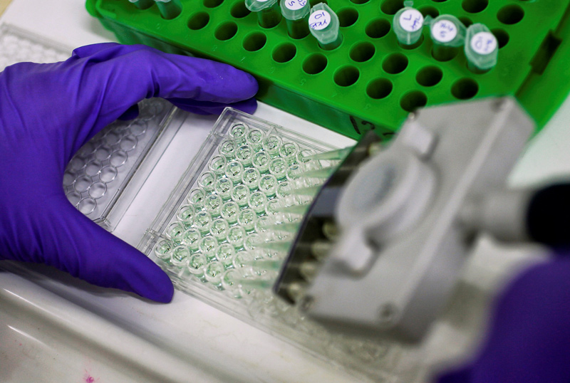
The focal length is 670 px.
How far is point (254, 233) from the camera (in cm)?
28.8
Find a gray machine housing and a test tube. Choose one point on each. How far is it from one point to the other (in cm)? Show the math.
Gray machine housing: pixel (415, 217), depth: about 19.4 cm
Test tube: pixel (481, 48), depth: about 27.3 cm
Offset in the image plane: about 7.9 cm
Depth offset = 27.3 - 19.4 = 7.9 cm
Distance = sqrt(offset in the image plane^2 + depth offset^2) = sqrt(7.9^2 + 7.9^2) = 11.2 cm
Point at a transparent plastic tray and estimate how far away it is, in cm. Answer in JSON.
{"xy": [119, 162], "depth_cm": 32.6}
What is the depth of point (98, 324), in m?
0.286
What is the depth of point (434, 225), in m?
0.190
